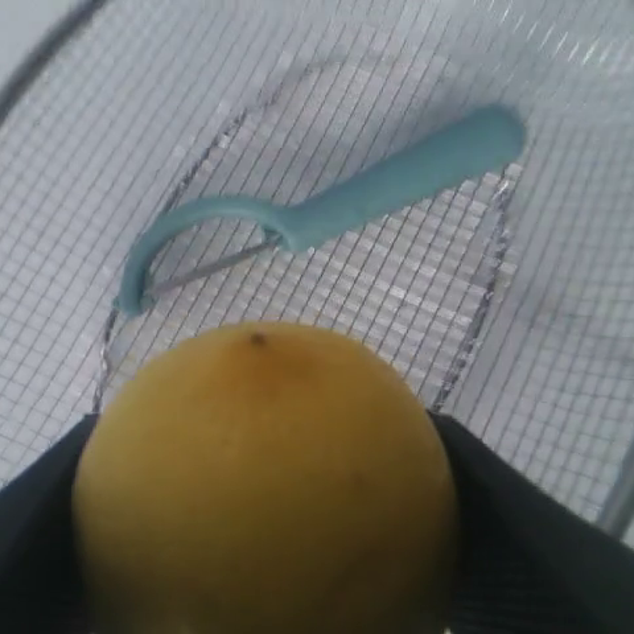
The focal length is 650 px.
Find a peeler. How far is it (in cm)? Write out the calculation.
Position in the image: (354, 204)
Edge pixels: (123, 273), (521, 121)
Apparent size = √((521 − 123)² + (273 − 121)²) = 426 px
True size ≈ 15.5 cm
Depth = focal length × true size ÷ apparent size = 650 × 15.5 ÷ 426 = 23.7 cm
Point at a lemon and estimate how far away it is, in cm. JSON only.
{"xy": [264, 477], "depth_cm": 8.0}
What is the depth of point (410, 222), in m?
0.257
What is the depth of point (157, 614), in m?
0.078
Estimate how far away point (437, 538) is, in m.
0.087
